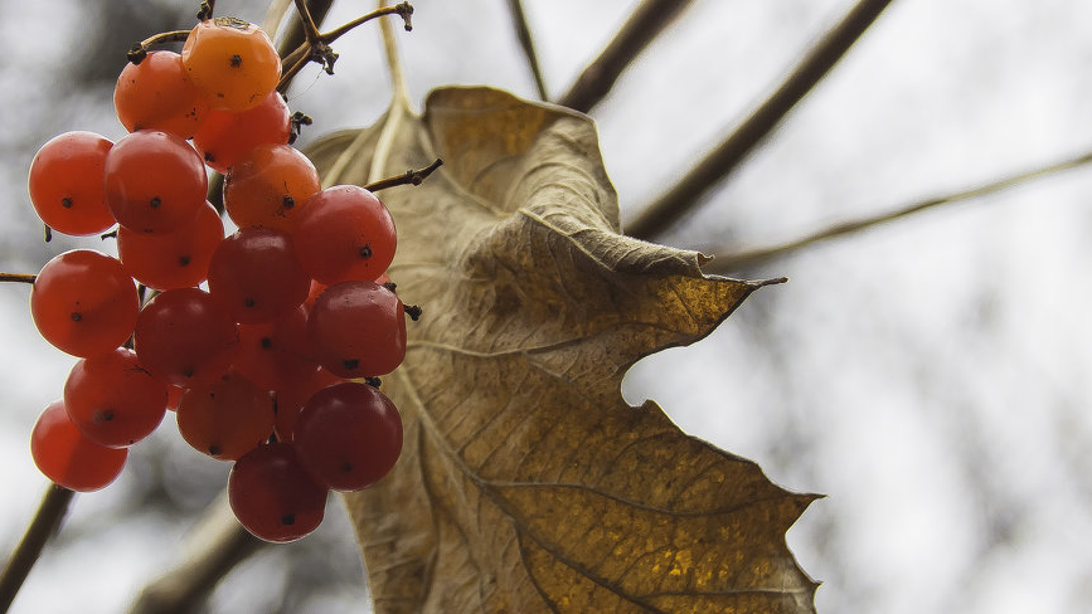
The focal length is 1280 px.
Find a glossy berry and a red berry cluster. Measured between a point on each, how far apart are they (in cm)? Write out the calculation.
Glossy berry: at (115, 399), depth ≈ 11.4 cm
Red berry cluster: at (251, 303), depth ≈ 11.0 cm
Gap in the image plane ≈ 1.5 cm
Depth gap = 11.4 − 11.0 = 0.4 cm
Straight-line distance = √(gap in the image plane² + depth gap²) = √(1.5² + 0.4²) = 1.6 cm
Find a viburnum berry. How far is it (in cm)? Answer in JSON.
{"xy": [171, 251], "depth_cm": 11.4}
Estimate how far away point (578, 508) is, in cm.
11.4
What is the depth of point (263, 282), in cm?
10.9
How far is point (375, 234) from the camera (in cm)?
11.0
